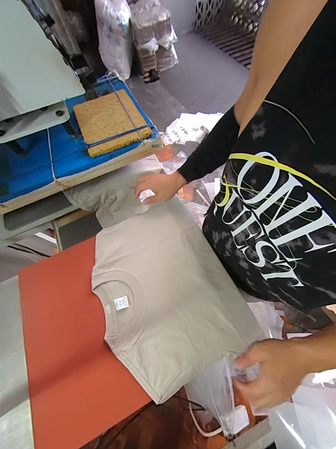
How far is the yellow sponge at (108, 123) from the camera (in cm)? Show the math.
Opposite edges: (82, 138), (143, 117)
Physical size: about 19.3 cm
Apparent size = sqrt((143 - 82)^2 + (138 - 117)^2) = 65 px
Focal length: about 160 px
Distance from the camera = focal length * physical size / apparent size = 160 * 19.3 / 65 = 47.5 cm
